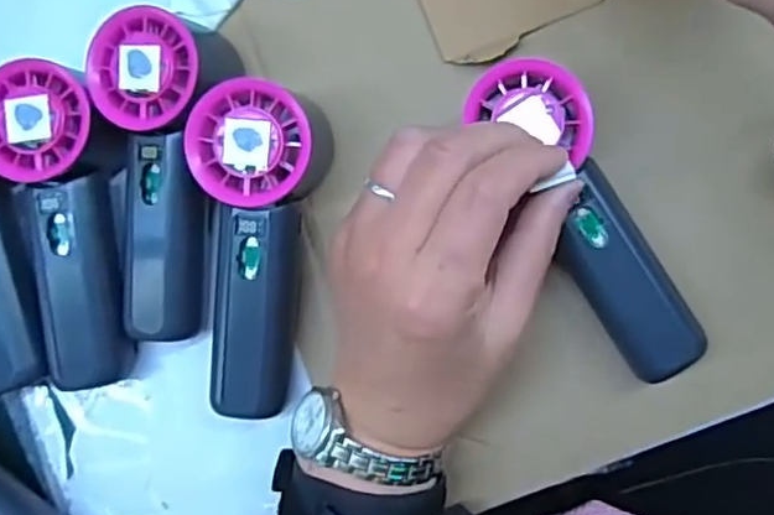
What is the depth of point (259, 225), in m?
0.326
